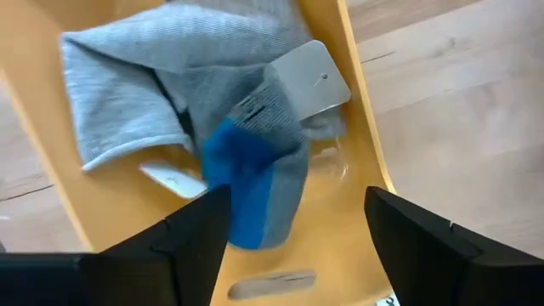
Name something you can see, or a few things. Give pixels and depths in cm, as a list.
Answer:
- orange bin [357, 170]: 17.0 cm
- card tag [310, 78]: 13.2 cm

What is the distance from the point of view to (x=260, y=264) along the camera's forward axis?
5.87 inches

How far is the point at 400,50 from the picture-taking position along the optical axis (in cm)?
15.6

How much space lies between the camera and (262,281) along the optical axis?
141 mm

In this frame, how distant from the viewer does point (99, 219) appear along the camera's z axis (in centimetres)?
13.3

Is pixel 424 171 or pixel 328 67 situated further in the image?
pixel 424 171

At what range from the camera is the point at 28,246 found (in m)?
0.240

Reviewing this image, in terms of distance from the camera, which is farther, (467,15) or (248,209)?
(467,15)

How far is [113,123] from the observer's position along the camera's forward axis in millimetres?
134

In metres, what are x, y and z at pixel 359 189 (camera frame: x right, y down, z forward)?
(0.053, 0.021, 0.172)

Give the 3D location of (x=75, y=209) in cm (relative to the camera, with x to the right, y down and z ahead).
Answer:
(-9.0, 2.5, 12.4)

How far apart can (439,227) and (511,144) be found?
134 millimetres

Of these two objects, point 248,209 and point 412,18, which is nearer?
point 248,209

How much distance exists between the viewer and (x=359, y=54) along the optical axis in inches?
6.29

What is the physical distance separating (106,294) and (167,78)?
12.4 centimetres

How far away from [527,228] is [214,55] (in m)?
0.215

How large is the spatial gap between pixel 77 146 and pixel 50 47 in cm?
5.0

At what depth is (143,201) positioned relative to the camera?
0.157m
